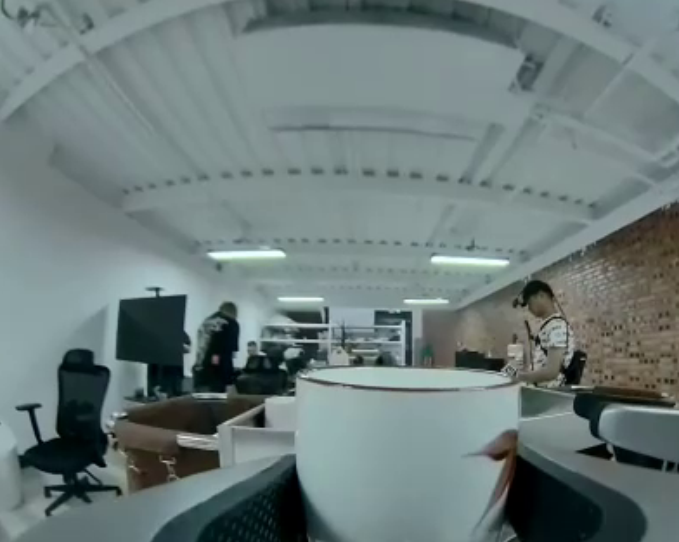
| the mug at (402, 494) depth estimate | 0.04 meters |
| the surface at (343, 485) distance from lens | 0.05 meters |
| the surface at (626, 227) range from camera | 1.83 meters |
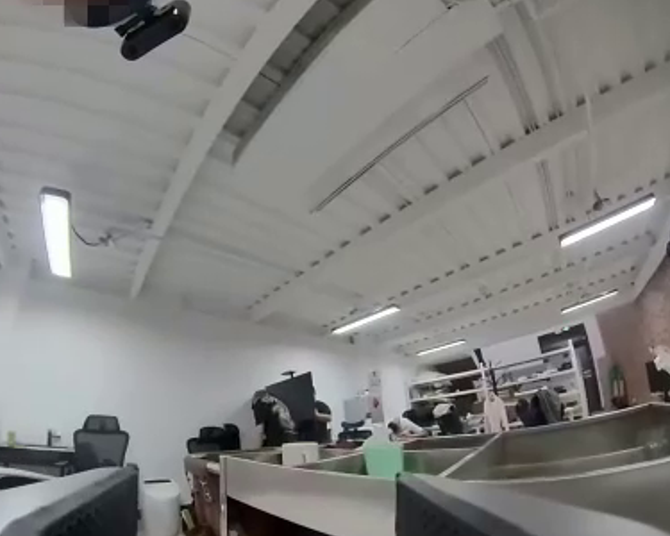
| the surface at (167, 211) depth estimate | 1.92 meters |
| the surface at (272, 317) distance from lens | 4.42 meters |
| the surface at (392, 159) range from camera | 2.22 meters |
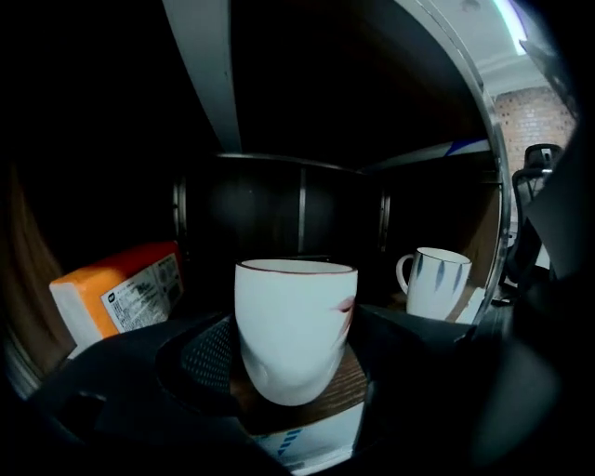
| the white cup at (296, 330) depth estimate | 0.05 meters |
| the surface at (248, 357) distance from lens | 0.06 meters |
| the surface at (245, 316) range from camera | 0.06 meters |
